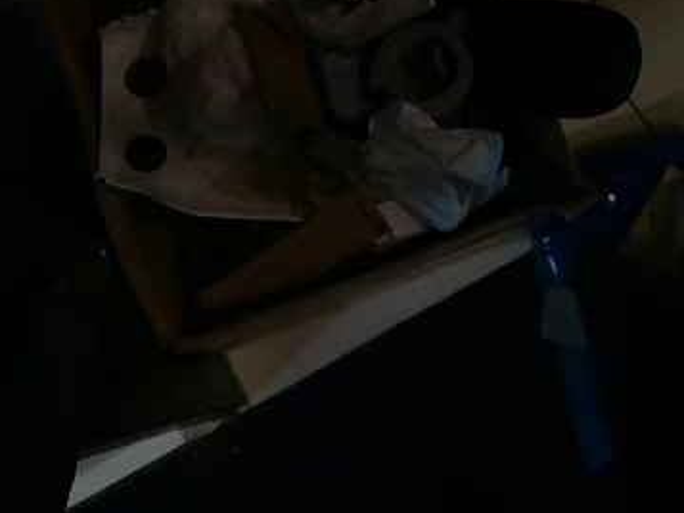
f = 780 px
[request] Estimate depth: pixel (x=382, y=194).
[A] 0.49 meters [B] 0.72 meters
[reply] A
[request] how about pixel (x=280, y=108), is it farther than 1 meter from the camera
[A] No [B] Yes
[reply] A
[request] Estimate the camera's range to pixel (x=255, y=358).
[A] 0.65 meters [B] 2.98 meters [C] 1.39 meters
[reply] A
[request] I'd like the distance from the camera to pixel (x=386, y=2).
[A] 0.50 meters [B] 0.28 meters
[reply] A
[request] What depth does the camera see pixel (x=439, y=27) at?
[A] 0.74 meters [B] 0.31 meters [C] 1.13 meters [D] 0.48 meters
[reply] D
